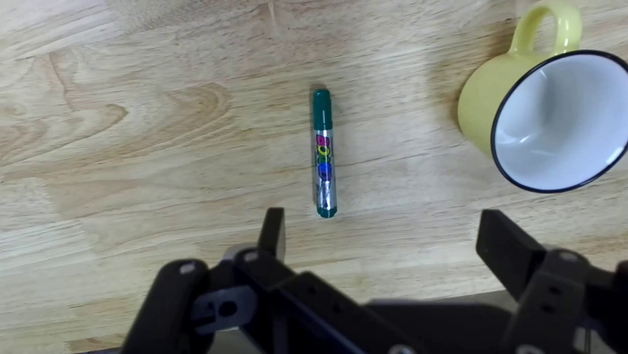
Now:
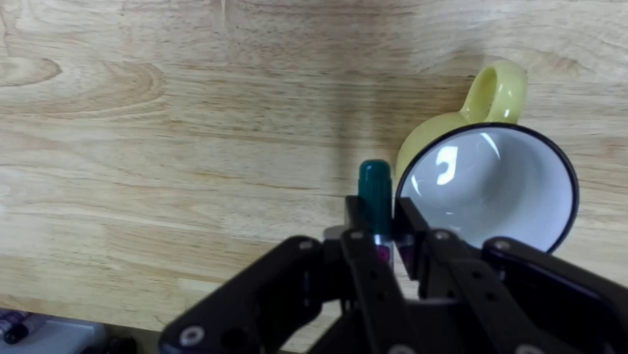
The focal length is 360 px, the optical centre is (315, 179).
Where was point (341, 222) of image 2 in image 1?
[415, 179]
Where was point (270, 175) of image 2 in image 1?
[343, 155]
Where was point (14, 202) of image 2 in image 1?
[105, 246]
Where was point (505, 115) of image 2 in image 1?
[565, 44]
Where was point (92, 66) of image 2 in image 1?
[157, 100]
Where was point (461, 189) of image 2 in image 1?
[517, 120]
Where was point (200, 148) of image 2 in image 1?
[274, 148]
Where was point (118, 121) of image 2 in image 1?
[192, 144]
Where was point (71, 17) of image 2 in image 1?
[128, 59]
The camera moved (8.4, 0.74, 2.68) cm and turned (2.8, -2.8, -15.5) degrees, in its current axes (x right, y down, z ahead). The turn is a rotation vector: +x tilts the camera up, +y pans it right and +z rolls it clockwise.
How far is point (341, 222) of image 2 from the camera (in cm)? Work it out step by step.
Match in image 1: (415, 179)
Lens distortion: small
Corrected for the turn = (415, 179) rotated by (-2.8, 2.8, 15.5) degrees = (428, 226)
Shift in x = 428 − 341 = 87 px
Pixels from centre = 428 − 315 = 113 px
Depth = (focal length × move right − pixels from centre × move ahead) / shift = (360 × 8.4 − 113 × 2.68) / 87 = (3024 − 302.84) / 87 = 2721.16 / 87 = 31.3 cm
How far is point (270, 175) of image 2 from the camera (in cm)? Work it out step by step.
Match in image 1: (343, 155)
Lens distortion: small
Corrected for the turn = (343, 155) rotated by (-2.8, 2.8, 15.5) degrees = (364, 183)
Shift in x = 364 − 270 = 94 px
Pixels from centre = 364 − 315 = 49 px
Depth = (focal length × move right − pixels from centre × move ahead) / shift = (360 × 8.4 − 49 × 2.68) / 94 = (3024 − 131.32) / 94 = 2892.68 / 94 = 30.8 cm
